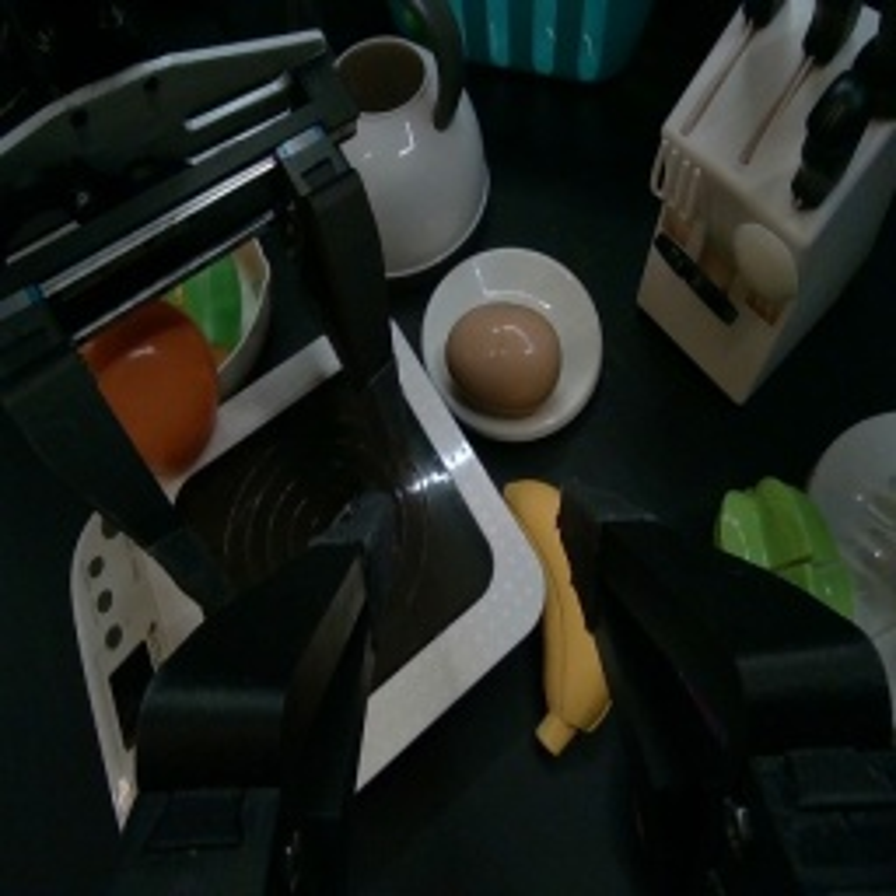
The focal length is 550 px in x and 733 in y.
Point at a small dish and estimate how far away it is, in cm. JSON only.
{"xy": [579, 344], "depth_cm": 27.4}
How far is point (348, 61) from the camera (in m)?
0.286
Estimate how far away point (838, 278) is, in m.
0.250
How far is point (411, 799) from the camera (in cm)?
21.3
